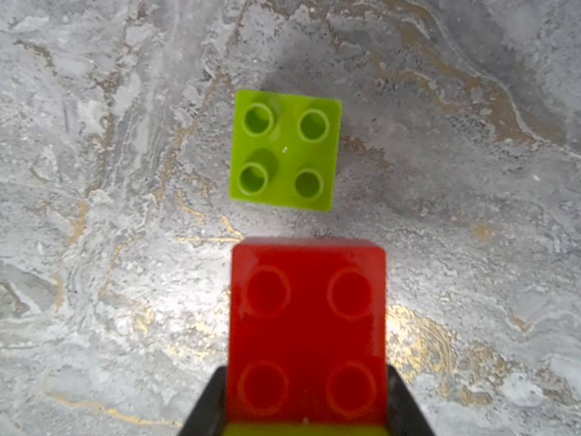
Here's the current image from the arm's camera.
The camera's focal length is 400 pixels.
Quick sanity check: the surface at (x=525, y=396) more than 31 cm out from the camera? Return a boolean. false
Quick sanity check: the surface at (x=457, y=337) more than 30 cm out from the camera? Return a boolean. false
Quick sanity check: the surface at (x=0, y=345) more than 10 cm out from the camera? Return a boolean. true
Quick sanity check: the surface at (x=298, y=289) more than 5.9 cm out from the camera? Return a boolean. true
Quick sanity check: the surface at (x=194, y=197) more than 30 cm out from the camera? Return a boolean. false
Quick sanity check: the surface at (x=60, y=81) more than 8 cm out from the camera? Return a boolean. true
